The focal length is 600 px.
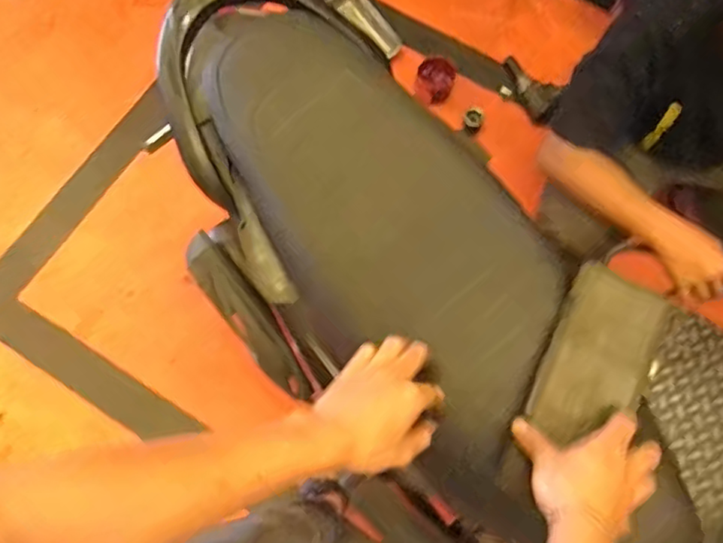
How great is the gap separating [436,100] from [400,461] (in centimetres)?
134.9

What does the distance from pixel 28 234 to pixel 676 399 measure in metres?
1.641

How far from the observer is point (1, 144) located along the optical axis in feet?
5.534

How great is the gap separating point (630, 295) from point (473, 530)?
509 millimetres

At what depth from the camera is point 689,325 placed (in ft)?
4.838

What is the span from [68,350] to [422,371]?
1188mm

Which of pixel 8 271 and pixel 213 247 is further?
pixel 8 271

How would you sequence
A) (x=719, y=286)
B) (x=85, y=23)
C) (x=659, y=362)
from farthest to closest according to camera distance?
(x=85, y=23) > (x=659, y=362) > (x=719, y=286)

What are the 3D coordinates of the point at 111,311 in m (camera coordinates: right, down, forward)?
(-0.611, 0.098, 1.473)

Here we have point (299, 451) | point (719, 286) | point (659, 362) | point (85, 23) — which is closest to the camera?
point (299, 451)

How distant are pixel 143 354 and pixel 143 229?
31.4 centimetres

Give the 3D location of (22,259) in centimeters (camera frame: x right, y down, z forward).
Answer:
(-85.5, -2.9, 151.8)

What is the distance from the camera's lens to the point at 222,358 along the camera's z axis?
4.608ft

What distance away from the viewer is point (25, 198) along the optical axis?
158.8 cm

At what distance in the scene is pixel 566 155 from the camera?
107.5cm

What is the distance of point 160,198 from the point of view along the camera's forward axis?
1.524 meters

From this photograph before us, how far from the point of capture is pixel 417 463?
100.6cm

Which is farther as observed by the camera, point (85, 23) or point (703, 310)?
point (85, 23)

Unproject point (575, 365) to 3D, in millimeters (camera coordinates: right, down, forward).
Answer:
(210, 93, 591)

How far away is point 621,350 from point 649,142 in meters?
0.691

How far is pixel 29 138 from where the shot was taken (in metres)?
1.682

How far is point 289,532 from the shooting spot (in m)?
0.763

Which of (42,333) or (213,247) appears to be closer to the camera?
(213,247)
